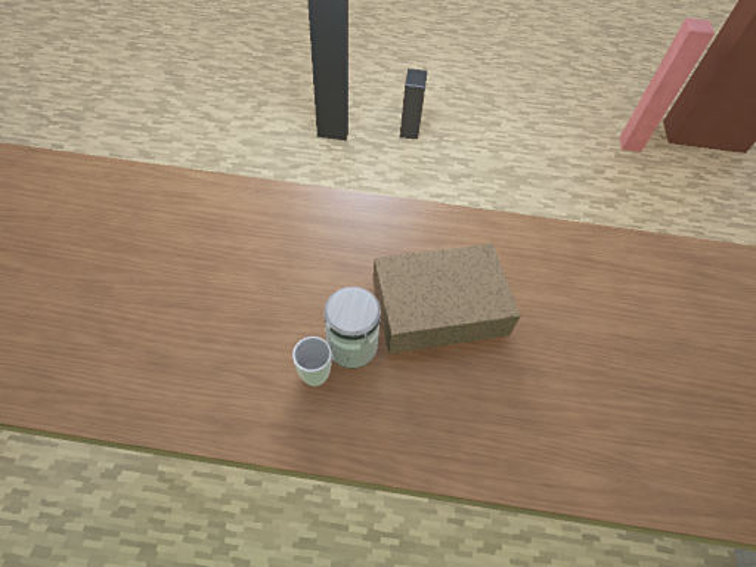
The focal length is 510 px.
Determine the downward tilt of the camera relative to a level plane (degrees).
57 degrees
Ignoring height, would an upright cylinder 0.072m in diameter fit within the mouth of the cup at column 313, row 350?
nope
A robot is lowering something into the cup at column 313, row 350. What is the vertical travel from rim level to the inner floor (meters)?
0.060m
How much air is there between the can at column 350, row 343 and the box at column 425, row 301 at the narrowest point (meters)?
0.014m
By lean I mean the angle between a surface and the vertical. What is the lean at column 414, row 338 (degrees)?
1 degree
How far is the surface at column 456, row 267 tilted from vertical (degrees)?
90 degrees
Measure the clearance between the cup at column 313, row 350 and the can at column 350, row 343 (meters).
0.006m
